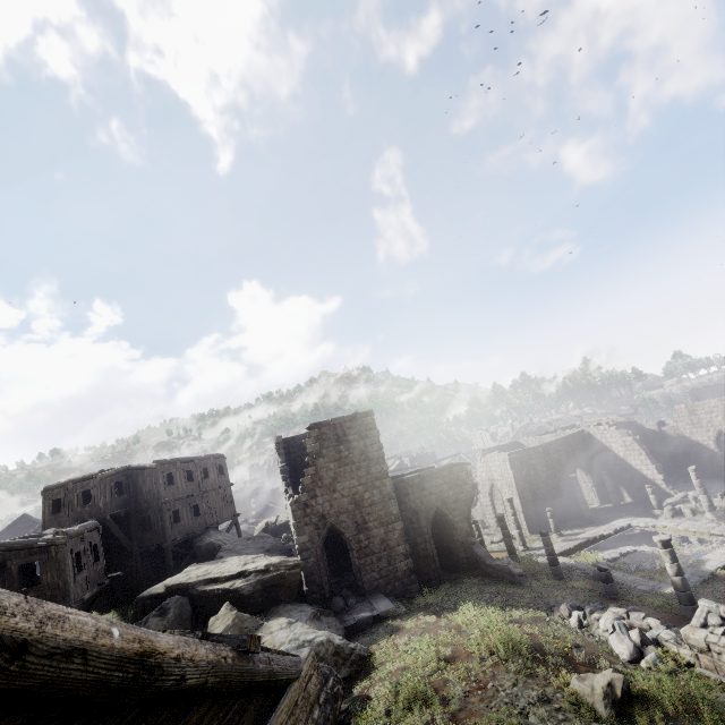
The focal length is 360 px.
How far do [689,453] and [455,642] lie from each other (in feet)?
123

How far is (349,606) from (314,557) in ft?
9.73

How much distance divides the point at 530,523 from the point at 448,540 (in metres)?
10.6

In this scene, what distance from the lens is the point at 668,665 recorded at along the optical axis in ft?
37.4

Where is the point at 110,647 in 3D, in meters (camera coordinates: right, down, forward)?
(-1.34, 1.51, 1.92)

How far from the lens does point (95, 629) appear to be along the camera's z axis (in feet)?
6.17

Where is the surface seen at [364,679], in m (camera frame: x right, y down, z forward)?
(0.06, 10.76, 12.32)

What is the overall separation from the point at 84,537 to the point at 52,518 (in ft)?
32.7

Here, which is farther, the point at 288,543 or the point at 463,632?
the point at 288,543

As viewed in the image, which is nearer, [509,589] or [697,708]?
[697,708]

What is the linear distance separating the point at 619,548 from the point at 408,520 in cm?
1492

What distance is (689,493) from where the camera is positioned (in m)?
28.7

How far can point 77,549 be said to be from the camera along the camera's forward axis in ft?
55.2

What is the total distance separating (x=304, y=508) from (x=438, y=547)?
36.9ft

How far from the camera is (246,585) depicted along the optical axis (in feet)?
55.4

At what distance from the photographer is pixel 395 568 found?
20281 mm

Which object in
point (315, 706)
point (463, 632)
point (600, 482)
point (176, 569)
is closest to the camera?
point (315, 706)

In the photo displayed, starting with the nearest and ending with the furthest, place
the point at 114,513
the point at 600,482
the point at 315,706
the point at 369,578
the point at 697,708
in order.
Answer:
the point at 315,706
the point at 697,708
the point at 369,578
the point at 114,513
the point at 600,482

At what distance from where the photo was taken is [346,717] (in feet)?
14.8

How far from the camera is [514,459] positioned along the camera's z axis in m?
32.4

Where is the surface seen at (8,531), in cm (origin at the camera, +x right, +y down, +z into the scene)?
(-4108, 1965, 4206)

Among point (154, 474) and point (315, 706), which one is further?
point (154, 474)

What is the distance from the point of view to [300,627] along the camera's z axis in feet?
48.4
